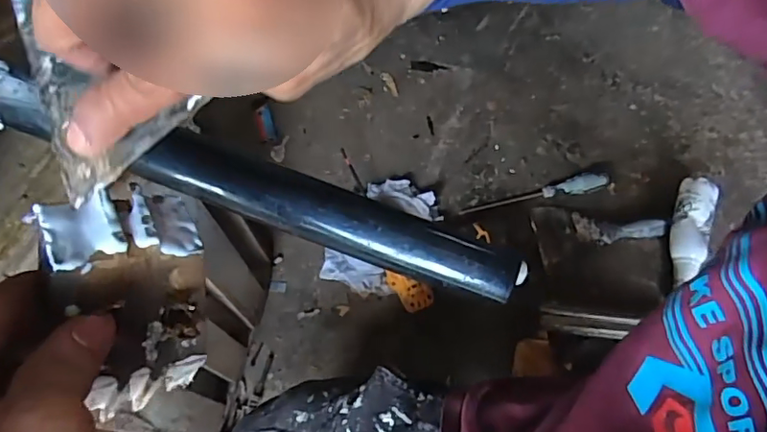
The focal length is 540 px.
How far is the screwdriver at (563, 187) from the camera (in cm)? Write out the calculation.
Opposite edges: (457, 212), (610, 178)
True size across the view ≈ 26.2 cm
Size in pixels = √((610 − 457)² + (212 − 178)²) = 157 px
Depth = focal length × true size / size in pixels = 540 × 26.2 / 157 = 90.1 cm
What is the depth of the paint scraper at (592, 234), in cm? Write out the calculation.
Opposite edges: (540, 254), (667, 222)
True size across the view ≈ 21.3 cm
Size in pixels = √((667 − 540)² + (254 − 222)²) = 131 px
Depth = focal length × true size / size in pixels = 540 × 21.3 / 131 = 87.8 cm
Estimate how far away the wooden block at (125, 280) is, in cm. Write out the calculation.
Opposite edges: (93, 193), (144, 407)
True size across the view ≈ 9.9 cm
Size in pixels = √((144 − 93)² + (407 − 193)²) = 220 px
Depth = focal length × true size / size in pixels = 540 × 9.9 / 220 = 24.3 cm
